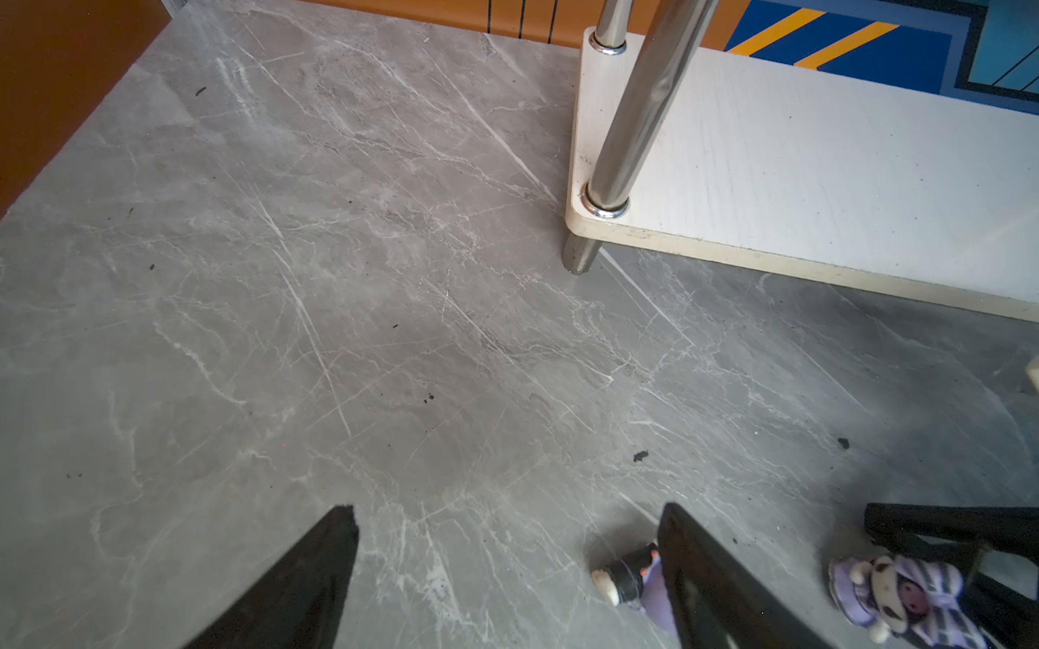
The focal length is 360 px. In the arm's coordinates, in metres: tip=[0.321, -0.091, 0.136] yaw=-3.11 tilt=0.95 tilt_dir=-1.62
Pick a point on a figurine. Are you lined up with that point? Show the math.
Figurine: at (893, 596)
Going straight down, the gripper lands at: (477, 524)
Error right in the picture ≈ 0.202 m
Error up in the picture ≈ -0.030 m
Picture right, in the arm's axes = (cos(yaw), sin(yaw)) = (cos(-3.11), sin(-3.11)) = (-1.000, -0.032)
Picture up, in the arm's axes = (-sin(yaw), cos(yaw)) = (0.032, -1.000)
Move = error right * picture right + error up * picture up = 0.202 * (-1.000, -0.032) + (-0.030) * (0.032, -1.000) = (-0.203, 0.024) m
New position = tip + move = (0.321, -0.091) + (-0.203, 0.024) = (0.118, -0.067) m
Distance to move = sqrt((-0.203)^2 + 0.024^2) = 0.204 m
Lined up (within 0.02 m)? 0.204 >= 0.02, so no
